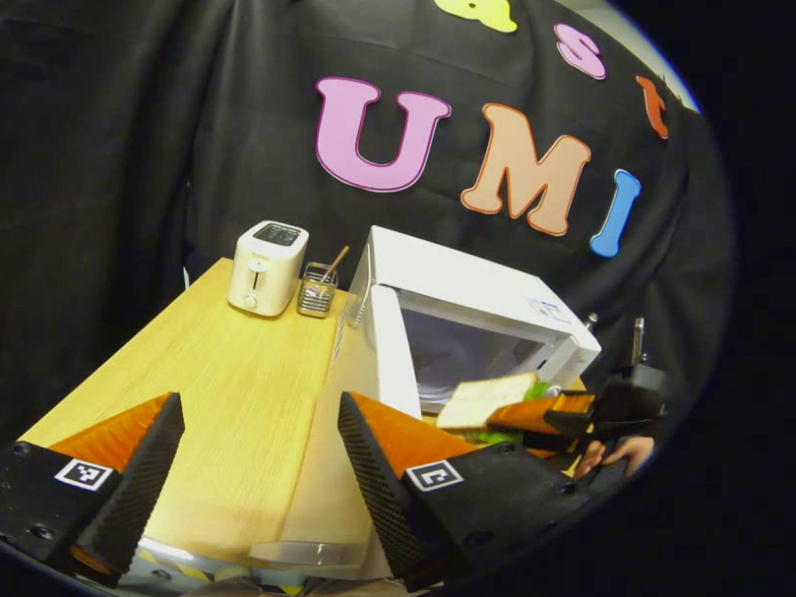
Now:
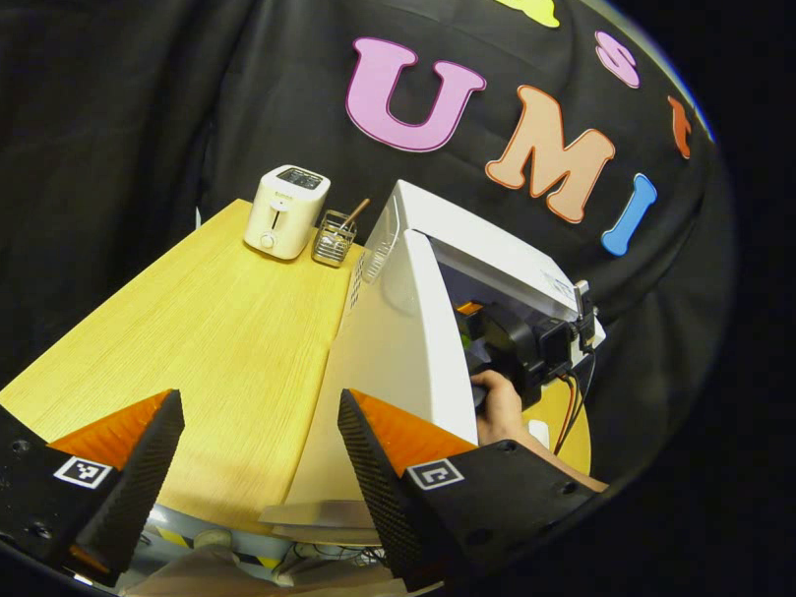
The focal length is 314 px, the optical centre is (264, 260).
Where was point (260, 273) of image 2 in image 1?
[246, 332]
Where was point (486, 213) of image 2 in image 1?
[466, 245]
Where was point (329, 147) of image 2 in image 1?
[304, 197]
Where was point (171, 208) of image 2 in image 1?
[159, 272]
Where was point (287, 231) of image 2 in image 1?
[269, 290]
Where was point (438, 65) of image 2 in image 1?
[401, 97]
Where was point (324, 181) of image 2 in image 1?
[301, 234]
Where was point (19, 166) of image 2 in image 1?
[3, 243]
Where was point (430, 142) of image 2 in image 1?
[403, 179]
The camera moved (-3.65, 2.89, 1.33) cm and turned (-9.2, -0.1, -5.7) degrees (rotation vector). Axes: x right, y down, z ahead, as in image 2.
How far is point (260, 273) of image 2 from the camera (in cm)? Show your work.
Same point in image 1: (246, 332)
Lens distortion: too large to triangulate
Depth: about 56.5 cm
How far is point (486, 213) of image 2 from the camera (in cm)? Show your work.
Same point in image 1: (466, 245)
Lens distortion: too large to triangulate
Depth: about 62.3 cm
